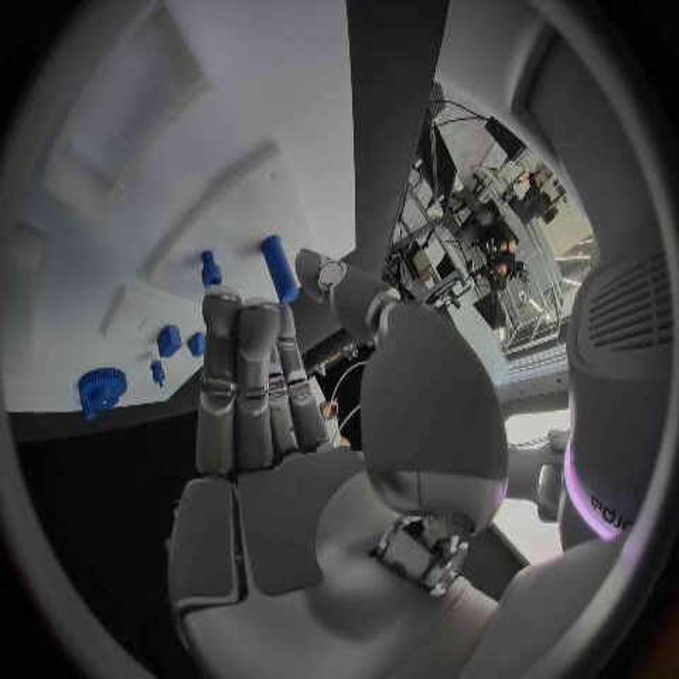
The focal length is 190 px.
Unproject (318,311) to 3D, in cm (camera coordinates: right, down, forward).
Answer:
(-3.2, -4.3, 36.9)

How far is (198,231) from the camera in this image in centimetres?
8.9

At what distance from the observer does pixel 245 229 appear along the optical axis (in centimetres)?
11.2

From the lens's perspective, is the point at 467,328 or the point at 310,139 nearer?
the point at 310,139

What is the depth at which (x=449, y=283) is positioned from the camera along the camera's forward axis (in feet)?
3.653

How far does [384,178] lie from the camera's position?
0.497 feet

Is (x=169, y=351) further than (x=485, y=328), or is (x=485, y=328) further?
(x=485, y=328)

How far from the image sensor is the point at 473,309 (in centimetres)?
249.7

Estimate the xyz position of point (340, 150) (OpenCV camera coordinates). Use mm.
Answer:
(3, -102, 103)

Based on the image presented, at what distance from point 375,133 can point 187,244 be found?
141mm

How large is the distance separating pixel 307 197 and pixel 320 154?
0.030 metres

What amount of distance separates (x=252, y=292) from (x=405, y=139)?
7.17 inches

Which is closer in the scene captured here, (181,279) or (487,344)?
(181,279)

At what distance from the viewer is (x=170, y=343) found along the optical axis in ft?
0.410

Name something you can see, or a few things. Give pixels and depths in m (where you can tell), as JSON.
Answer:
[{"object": "gear", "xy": [99, 391]}, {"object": "blue peg", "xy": [279, 268], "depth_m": 0.127}]

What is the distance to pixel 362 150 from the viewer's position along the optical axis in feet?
0.376

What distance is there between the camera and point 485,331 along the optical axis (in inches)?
96.66

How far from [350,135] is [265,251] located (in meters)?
0.089
